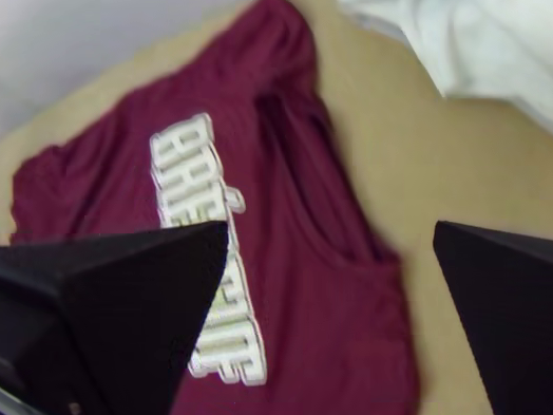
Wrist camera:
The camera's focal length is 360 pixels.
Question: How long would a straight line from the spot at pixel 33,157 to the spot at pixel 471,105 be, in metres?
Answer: ~0.710 m

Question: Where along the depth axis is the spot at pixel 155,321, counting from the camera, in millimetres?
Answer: Estimated at 77 mm.

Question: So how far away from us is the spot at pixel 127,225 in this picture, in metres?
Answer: It's about 0.421 m away.

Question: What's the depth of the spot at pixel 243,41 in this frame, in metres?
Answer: Around 0.406 m.

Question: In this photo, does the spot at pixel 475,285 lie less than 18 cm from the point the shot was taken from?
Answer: Yes.

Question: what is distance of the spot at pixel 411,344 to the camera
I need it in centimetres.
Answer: I'd say 26.9 cm.

